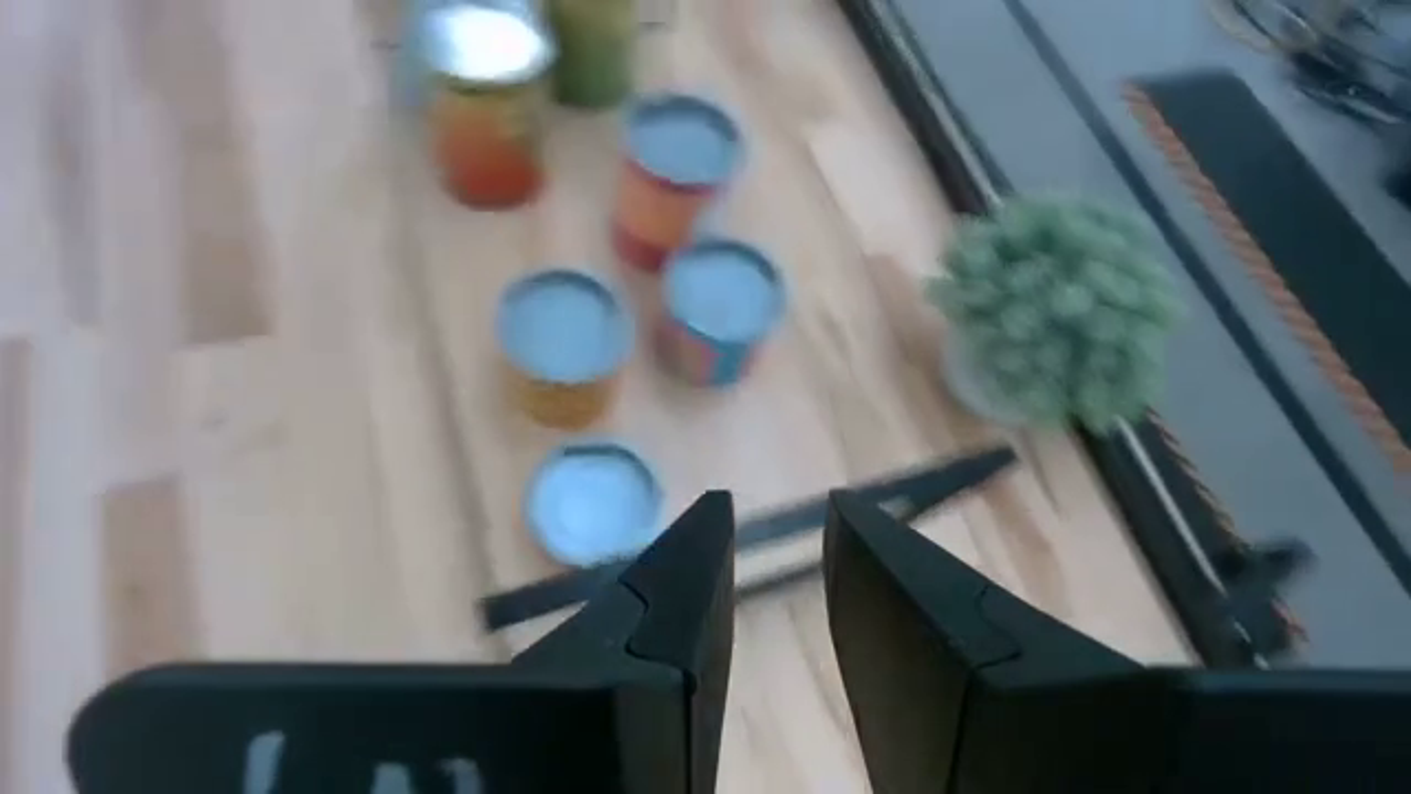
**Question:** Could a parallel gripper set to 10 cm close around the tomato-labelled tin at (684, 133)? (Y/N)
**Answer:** Y.

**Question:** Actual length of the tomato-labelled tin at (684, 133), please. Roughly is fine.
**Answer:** I make the tomato-labelled tin at (684, 133) about 9 cm.

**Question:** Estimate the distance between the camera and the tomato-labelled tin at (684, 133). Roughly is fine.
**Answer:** I'd say 38 cm.

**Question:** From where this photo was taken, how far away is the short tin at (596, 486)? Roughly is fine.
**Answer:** It's roughly 35 cm from the lens.

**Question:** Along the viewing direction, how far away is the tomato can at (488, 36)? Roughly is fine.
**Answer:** That's 36 cm.

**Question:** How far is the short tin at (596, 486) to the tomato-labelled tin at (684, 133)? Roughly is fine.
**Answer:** Best guess: 19 cm.

